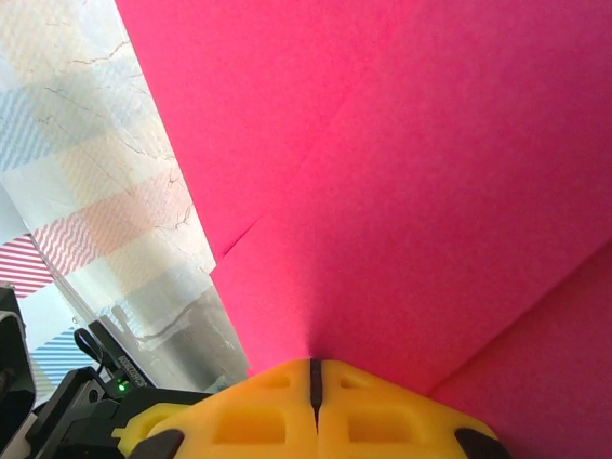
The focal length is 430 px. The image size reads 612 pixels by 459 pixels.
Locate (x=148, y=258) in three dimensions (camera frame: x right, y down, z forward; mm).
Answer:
(-60, 11, 163)

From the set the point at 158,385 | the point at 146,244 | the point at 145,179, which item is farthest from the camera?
the point at 158,385

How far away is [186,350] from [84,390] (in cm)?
4.4

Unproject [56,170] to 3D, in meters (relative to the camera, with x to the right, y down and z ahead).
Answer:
(-0.123, -0.029, 0.210)

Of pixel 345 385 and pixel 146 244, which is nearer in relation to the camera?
pixel 345 385

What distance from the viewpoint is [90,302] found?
15.79 inches

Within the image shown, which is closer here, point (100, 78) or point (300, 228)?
point (300, 228)

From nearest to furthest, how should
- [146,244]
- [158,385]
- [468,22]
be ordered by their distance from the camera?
[468,22]
[146,244]
[158,385]

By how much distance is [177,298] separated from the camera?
160mm

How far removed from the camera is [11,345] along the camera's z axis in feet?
0.42

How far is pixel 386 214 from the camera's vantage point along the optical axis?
5.5cm

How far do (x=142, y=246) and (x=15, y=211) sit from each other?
0.49 m

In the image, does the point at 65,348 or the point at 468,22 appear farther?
the point at 65,348

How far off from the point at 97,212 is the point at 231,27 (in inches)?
6.20

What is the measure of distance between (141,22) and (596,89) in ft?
0.21

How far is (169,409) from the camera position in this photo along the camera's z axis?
0.519 feet

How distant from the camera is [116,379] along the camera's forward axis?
1.272 ft

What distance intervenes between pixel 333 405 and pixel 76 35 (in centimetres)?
10.7

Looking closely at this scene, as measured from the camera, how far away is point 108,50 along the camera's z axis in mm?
96

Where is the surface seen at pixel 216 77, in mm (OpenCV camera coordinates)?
(-13, -23, 64)

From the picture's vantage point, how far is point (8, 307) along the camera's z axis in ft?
0.43

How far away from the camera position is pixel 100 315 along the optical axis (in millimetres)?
397
